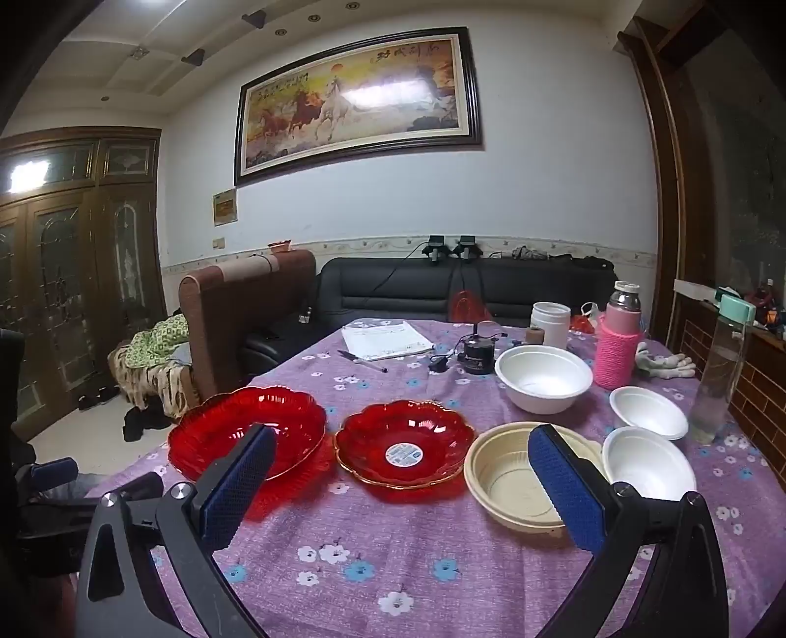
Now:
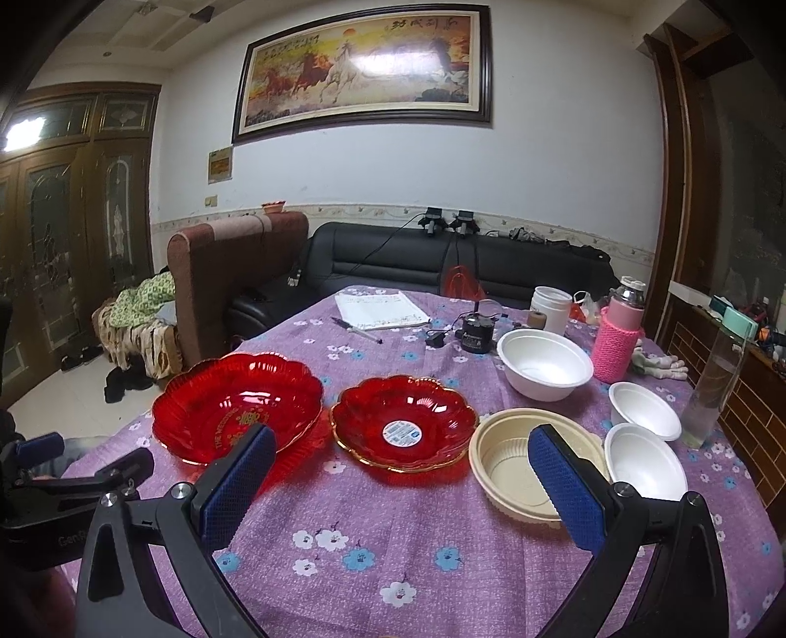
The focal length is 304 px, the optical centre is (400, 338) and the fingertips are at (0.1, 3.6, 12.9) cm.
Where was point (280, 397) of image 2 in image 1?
[287, 426]
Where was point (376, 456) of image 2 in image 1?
[377, 476]
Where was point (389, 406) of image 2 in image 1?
[392, 430]
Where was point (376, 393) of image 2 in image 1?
[378, 418]
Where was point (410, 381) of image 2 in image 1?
[411, 405]
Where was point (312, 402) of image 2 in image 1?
[317, 429]
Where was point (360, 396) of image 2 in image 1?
[362, 421]
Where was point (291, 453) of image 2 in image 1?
[297, 476]
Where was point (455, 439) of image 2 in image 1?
[454, 457]
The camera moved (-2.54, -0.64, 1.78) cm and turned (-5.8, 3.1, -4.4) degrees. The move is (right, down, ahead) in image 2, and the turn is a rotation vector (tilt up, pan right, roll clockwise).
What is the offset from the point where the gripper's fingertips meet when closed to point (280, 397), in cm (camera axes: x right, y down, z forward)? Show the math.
Same point in image 1: (287, 426)
Lens distortion: too large to triangulate
Depth by eye ≈ 34.8 cm
Right of the camera ≈ -14.8 cm
Down from the camera ≈ 7.3 cm
Offset = (right, down, depth) − fingertips = (-14.8, 7.3, 34.8) − (0.1, 3.6, 12.9) = (-14.9, 3.7, 21.9) cm
Between the fingers? no
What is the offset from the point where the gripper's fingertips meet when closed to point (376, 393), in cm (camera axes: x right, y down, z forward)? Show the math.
Same point in image 1: (378, 418)
Lens distortion: small
Without the rotation = (378, 418) rotated by (5.8, -3.1, 4.4) degrees = (357, 384)
Disparity in x = 357 − 376 = -19 px
Pixels from centre = 357 − 400 = -43 px
Depth = (focal length × move right − pixels from centre × move ahead) / disparity = (304 × (-2.54) − (-43) × 1.78) / (-19) = (-772.16 − (-76.54)) / (-19) = -695.62 / (-19) = 36.6 cm
Right of the camera = (x − centre x) × depth / focal length = (376 − 400) × 36.6 / 304 = -2.9 cm
Down from the camera = (y − centre y) × depth / focal length = (393 − 338) × 36.6 / 304 = 6.6 cm
Offset = (right, down, depth) − fingertips = (-2.9, 6.6, 36.6) − (0.1, 3.6, 12.9) = (-3.0, 3.0, 23.7) cm
Between the fingers? no
